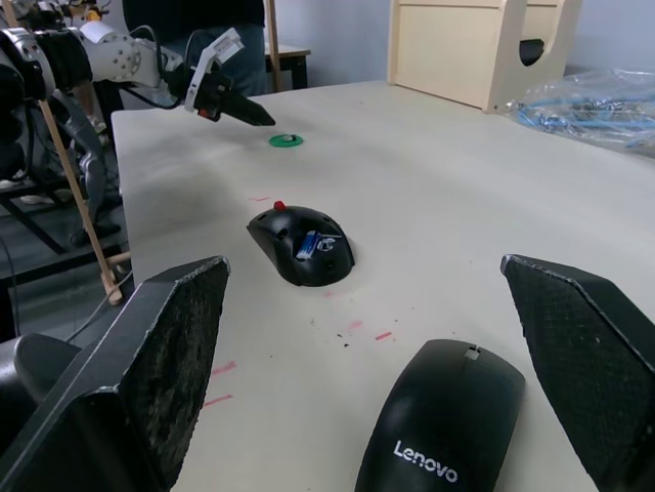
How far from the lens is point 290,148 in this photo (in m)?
0.552

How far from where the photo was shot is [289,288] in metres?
0.289

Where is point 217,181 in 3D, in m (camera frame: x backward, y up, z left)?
(-0.456, 0.070, 0.126)

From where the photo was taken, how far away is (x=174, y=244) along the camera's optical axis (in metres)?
0.345

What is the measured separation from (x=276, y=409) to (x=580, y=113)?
0.597 m

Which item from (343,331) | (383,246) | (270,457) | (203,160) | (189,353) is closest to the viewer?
(189,353)

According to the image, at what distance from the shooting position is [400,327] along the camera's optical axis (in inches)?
9.89

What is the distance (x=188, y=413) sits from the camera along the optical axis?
7.4cm

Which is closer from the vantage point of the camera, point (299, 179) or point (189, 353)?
point (189, 353)

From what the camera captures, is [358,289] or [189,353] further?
[358,289]

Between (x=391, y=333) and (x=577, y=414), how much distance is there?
0.176 m

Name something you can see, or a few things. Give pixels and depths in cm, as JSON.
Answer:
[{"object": "battery", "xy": [307, 243], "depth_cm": 29.6}]

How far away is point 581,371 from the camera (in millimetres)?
72

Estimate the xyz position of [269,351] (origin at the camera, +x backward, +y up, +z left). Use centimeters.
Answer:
(-23.8, -6.4, 3.5)

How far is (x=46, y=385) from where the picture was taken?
0.363 m

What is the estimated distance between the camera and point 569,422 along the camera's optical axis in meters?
0.076

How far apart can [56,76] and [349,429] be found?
0.460 m

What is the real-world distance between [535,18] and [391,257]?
569 millimetres
